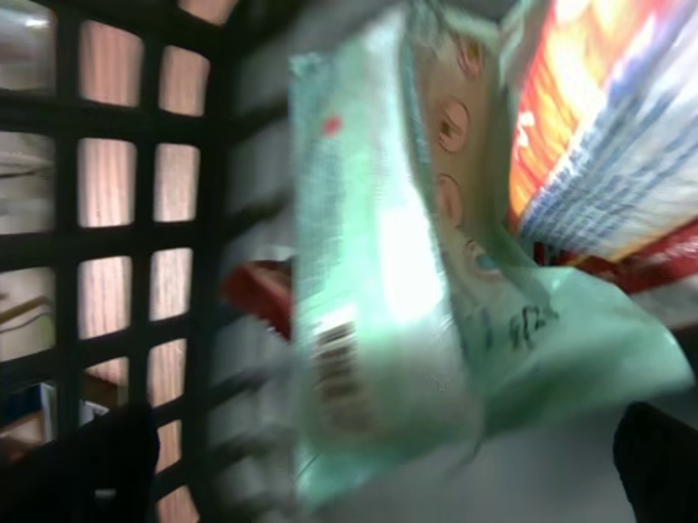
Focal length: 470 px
- vertical gripper jog to the green packet seen at <463, 343> in wrist frame: Up by 1 in.
- the green packet seen at <463, 343> left or right of hand: Right.
